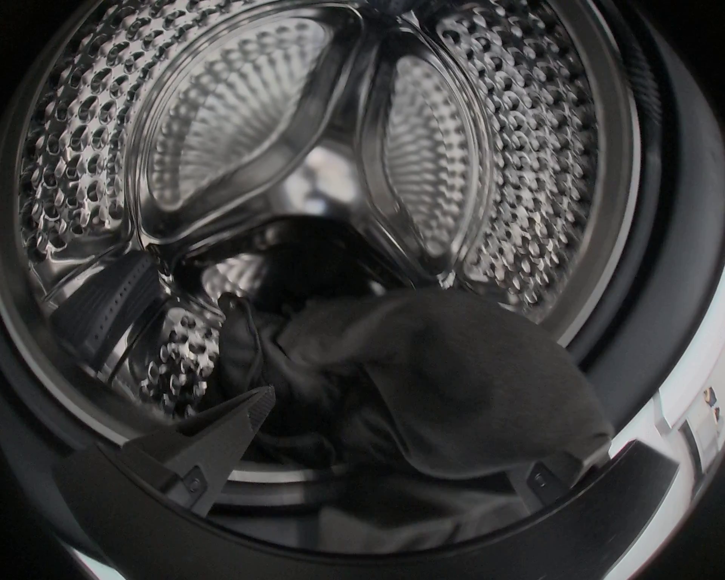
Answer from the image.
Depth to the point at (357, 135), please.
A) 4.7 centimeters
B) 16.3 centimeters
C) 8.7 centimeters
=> B
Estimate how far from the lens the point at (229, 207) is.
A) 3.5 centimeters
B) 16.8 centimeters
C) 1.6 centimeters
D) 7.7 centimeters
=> B
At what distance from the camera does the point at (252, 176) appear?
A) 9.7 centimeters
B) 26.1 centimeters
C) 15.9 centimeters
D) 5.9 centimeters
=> C
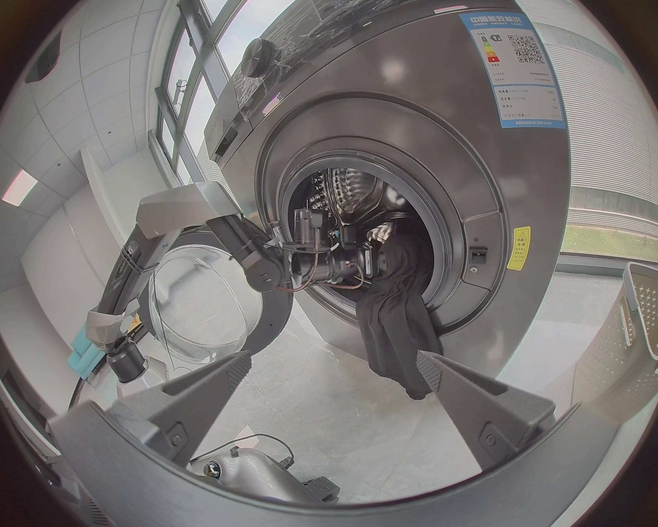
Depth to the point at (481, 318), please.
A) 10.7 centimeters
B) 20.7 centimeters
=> B
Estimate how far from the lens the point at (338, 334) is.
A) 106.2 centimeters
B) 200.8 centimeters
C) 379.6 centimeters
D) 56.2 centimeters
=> D
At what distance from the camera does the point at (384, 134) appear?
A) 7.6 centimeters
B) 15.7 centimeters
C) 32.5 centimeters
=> B
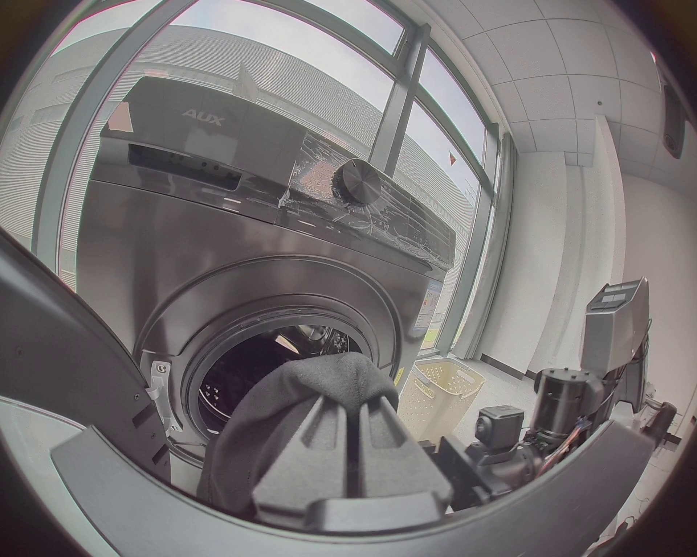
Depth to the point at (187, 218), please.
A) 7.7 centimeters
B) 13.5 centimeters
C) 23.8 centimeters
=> B
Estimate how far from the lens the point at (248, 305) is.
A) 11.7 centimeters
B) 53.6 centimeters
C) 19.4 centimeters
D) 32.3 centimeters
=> C
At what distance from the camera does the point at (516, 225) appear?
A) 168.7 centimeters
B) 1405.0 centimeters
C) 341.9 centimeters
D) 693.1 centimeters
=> A
